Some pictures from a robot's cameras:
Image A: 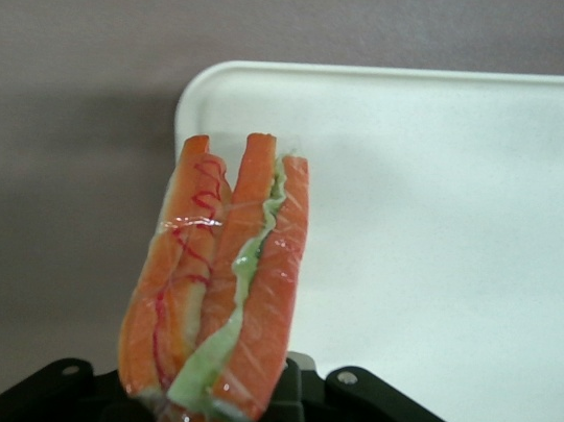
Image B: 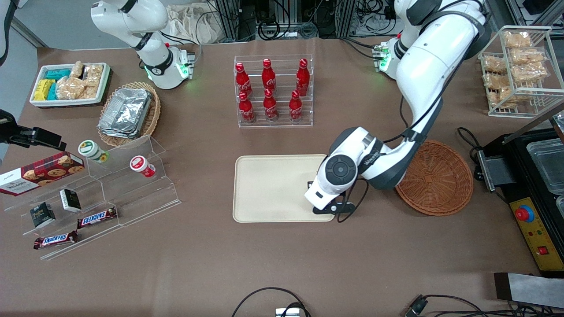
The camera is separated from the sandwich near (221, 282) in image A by 11.6 centimeters.
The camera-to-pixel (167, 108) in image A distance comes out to 22.4 centimeters.
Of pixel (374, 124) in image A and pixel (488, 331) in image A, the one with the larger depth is pixel (488, 331) in image A.
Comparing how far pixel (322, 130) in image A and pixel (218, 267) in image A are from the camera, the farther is pixel (322, 130) in image A.
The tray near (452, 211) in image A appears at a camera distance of 24.5 centimeters.
